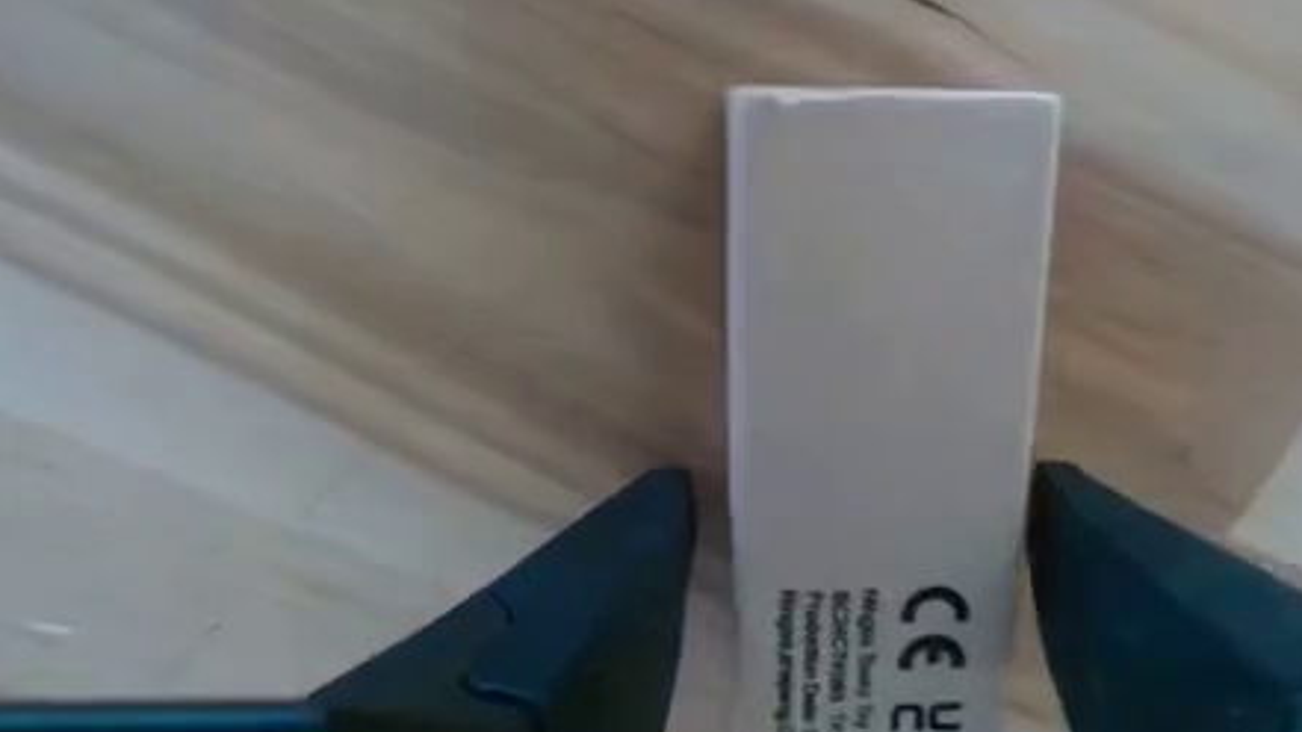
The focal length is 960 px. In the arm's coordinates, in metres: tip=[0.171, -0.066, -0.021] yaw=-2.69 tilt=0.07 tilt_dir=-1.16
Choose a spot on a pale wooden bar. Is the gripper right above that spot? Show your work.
Pale wooden bar: at (893, 314)
Going straight down, the gripper lands at: (862, 505)
Offset right in the picture ≈ 0.001 m
Offset up in the picture ≈ 0.026 m
Picture right, in the arm's axes = (cos(yaw), sin(yaw)) = (cos(-2.69), sin(-2.69)) = (-0.900, -0.436)
Picture up, in the arm's axes = (-sin(yaw), cos(yaw)) = (0.436, -0.900)
Move = offset right × picture right + offset up × picture up = 0.001 × (-0.900, -0.436) + 0.026 × (0.436, -0.900) = (0.010, -0.024) m
Goal = tip + move = (0.171, -0.066) + (0.010, -0.024) = (0.181, -0.090) m
Distance to move = √(0.010² + (-0.024)²) = 0.026 m
Lined up (within 0.02 m)? 0.026 ≥ 0.02, so no
